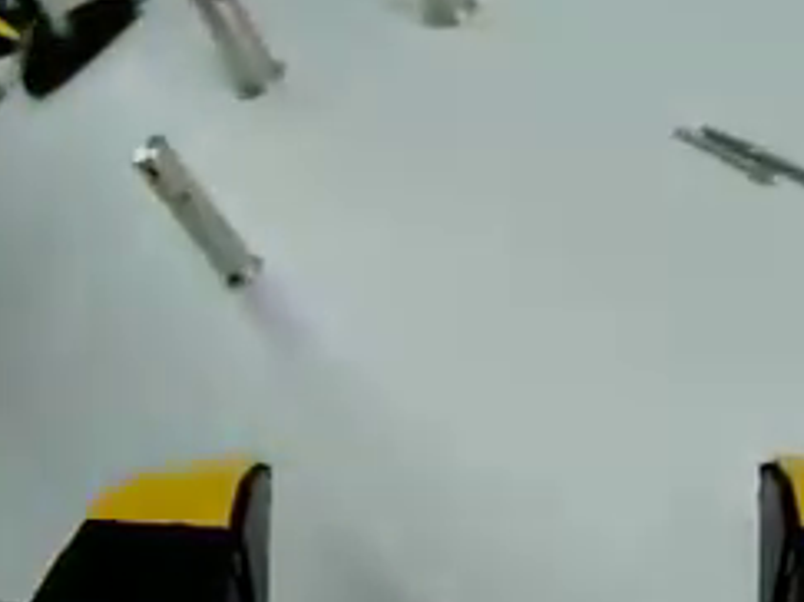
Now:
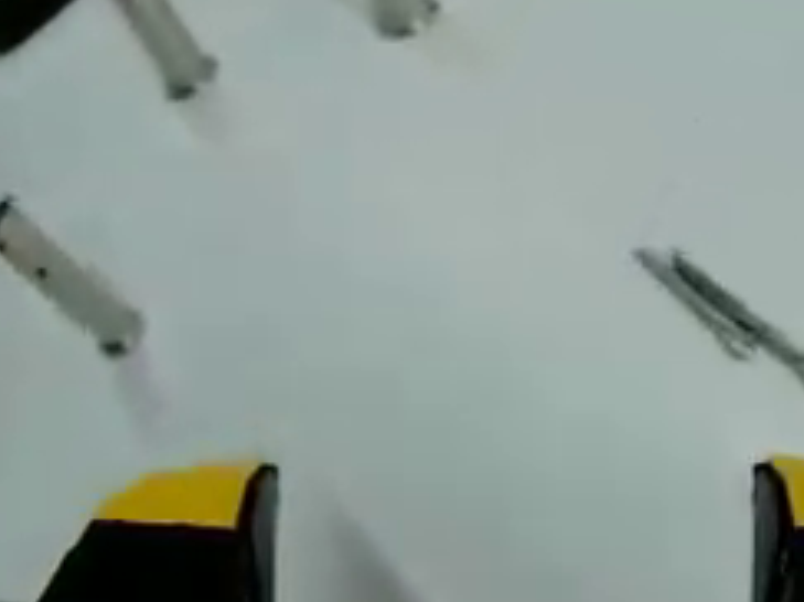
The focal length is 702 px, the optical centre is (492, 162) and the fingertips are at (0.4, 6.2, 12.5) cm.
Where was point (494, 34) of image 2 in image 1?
[530, 15]
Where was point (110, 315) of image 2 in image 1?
[232, 248]
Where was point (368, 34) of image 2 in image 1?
[420, 28]
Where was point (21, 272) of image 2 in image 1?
[165, 199]
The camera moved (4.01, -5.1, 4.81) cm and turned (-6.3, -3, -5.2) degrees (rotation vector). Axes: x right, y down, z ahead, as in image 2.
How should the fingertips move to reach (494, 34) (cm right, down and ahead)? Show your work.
In image 1: (530, 15)
Lens distortion: small
Without the rotation = (530, 15) rotated by (6.3, 3, 5.2) degrees = (586, -63)
Parallax in y = -63 - 34 = -97 px
Pixels from centre = -63 - 162 = -225 px
Depth = (focal length * move down - pixels from centre * move ahead) / parallax = (702 * (-5.1) - (-225) * 4.81) / (-97) = (-3580.2 - (-1082.25)) / (-97) = -2497.95 / (-97) = 25.8 cm
Right of the camera = (x - centre x) * depth / focal length = (494 - 492) * 25.8 / 702 = 0.1 cm
Down from the camera = (y - centre y) * depth / focal length = (34 - 162) * 25.8 / 702 = -4.7 cm
Offset = (right, down, depth) - fingertips = (0.1, -4.7, 25.8) - (0.4, 6.2, 12.5) = (-0.3, -10.9, 13.3) cm
Between the fingers? no
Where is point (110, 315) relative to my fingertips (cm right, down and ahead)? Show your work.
In image 1: (232, 248)
Lens distortion: too large to triangulate
Depth by eye ≈ 19.1 cm
Right of the camera ≈ -11.8 cm
Down from the camera ≈ 4.8 cm
Offset = (right, down, depth) - fingertips = (-11.8, 4.8, 19.1) - (0.4, 6.2, 12.5) = (-12.2, -1.4, 6.6) cm
Between the fingers? no
